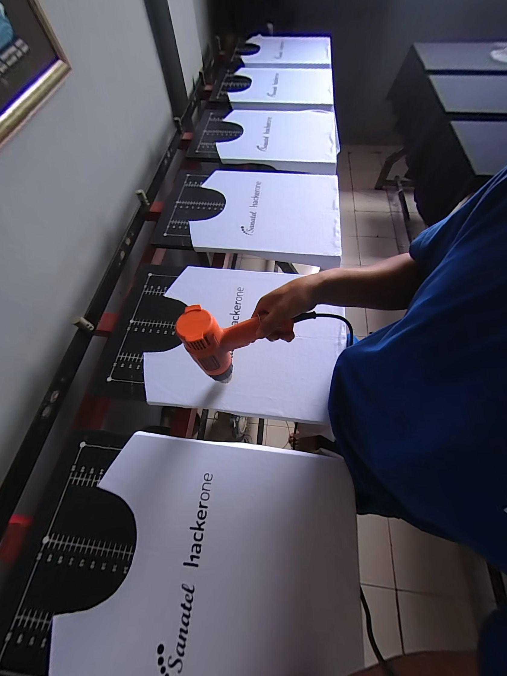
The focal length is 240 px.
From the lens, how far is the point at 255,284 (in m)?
0.687

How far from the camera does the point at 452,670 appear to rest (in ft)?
0.809

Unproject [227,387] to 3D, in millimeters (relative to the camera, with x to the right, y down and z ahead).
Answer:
(-60, 115, 547)

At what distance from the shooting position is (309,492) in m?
0.463

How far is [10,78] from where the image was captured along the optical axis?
483 millimetres

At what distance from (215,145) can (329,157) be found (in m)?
0.482

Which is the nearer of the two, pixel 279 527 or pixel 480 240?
pixel 480 240

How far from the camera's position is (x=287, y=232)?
30.69 inches

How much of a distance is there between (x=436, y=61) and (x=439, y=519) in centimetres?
268.8

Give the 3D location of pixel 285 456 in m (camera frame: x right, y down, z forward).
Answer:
(0.066, 0.242, 0.485)

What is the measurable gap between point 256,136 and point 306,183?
15.66 inches

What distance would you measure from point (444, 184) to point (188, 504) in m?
1.679

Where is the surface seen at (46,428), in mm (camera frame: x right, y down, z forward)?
(-459, 200, 526)

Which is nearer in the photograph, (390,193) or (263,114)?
(263,114)

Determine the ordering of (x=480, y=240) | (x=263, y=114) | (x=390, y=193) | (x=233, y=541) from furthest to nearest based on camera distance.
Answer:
(x=390, y=193)
(x=263, y=114)
(x=233, y=541)
(x=480, y=240)

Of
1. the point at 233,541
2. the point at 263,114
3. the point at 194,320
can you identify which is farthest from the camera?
the point at 263,114

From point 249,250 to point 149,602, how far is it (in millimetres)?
810

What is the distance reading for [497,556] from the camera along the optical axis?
8.61 inches

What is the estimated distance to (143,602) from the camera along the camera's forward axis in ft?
1.296

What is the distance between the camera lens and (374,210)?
2.222 m

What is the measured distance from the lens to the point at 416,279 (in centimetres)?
38.5

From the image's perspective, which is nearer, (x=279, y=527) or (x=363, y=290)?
(x=363, y=290)

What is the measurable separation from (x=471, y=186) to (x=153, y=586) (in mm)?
1733
